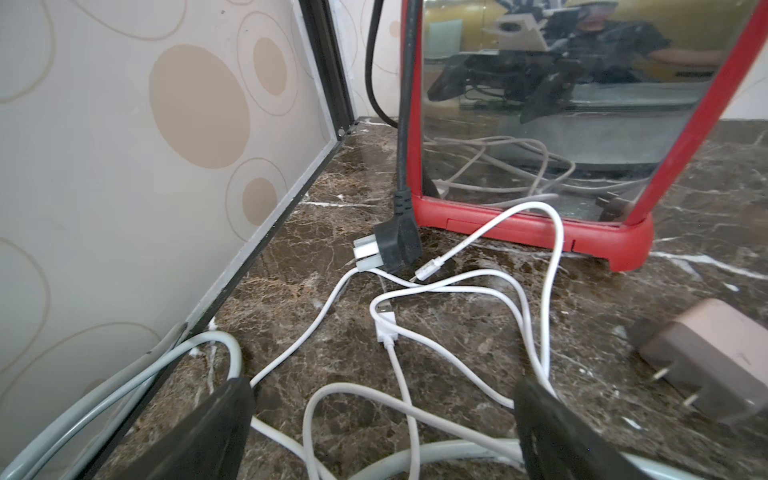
20cm forward along the gripper axis — would that still leave it short of the loose black plug at 399,245? Return JSON.
=> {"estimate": false}
The loose black plug at 399,245: left or right of the hand? Return JSON.
=> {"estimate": "right"}
